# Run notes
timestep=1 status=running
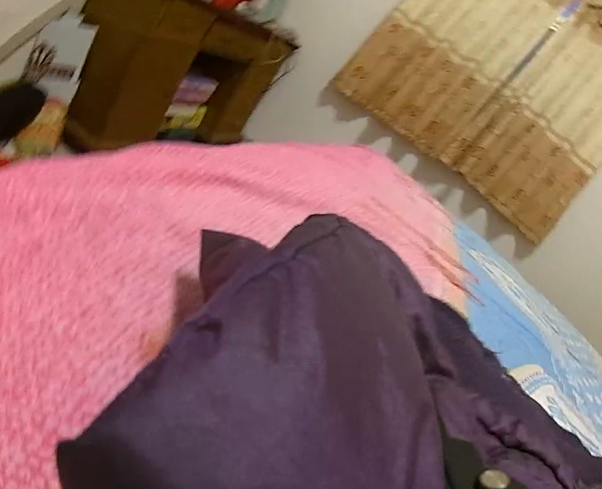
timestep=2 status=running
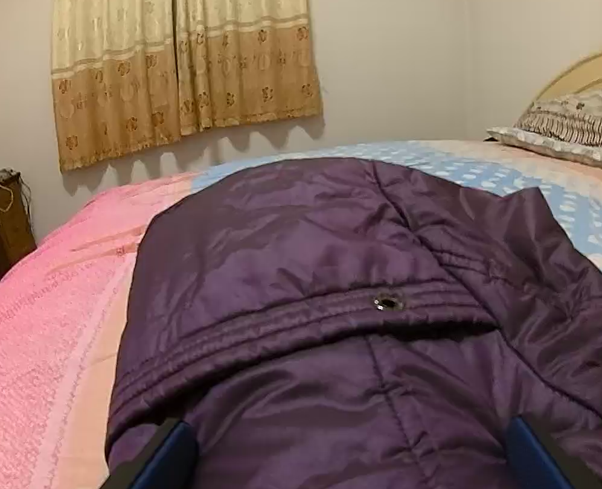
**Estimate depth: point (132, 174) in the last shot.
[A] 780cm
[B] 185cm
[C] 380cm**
B

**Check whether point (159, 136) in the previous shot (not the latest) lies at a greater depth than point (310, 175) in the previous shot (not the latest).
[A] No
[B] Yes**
B

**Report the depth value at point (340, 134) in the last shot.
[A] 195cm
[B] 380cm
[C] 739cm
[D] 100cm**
A

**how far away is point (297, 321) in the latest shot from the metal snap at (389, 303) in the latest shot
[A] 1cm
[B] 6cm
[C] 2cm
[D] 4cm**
D

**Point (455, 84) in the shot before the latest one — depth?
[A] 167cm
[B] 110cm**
A

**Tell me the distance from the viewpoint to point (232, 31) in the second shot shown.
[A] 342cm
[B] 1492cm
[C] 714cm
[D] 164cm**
D

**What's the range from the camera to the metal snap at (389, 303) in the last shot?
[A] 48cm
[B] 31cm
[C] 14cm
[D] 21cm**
C

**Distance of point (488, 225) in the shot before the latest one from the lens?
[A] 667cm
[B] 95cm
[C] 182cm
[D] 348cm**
C

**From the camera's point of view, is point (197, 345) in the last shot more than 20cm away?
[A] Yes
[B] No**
B

